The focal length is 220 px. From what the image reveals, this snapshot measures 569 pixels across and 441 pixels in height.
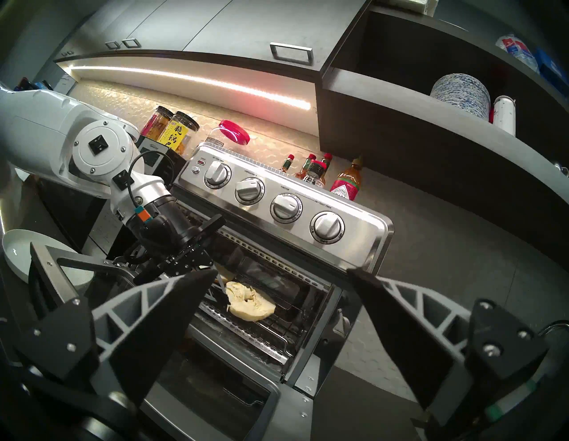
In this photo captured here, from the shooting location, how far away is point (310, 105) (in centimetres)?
60.9

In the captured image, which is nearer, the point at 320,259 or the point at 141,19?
the point at 320,259

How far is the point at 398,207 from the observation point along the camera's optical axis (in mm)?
681

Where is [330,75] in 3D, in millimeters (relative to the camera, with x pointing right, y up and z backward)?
(116, 335, -489)

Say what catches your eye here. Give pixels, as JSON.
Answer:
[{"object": "wire rack", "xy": [292, 311]}]

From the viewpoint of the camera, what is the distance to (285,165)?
2.034 feet

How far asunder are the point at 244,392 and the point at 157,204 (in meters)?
0.301

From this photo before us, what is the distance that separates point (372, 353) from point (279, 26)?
0.953 m

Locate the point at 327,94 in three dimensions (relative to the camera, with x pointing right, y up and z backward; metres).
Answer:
(0.110, 0.293, -0.502)

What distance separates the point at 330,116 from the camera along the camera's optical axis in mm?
574

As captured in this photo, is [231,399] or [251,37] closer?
[231,399]

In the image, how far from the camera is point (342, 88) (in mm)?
479

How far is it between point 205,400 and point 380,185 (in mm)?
729

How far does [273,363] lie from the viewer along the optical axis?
323 mm

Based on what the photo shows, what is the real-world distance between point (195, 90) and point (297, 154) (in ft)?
1.700

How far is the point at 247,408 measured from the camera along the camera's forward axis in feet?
0.923

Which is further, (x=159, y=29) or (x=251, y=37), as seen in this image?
(x=159, y=29)

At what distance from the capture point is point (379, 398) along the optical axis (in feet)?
1.649
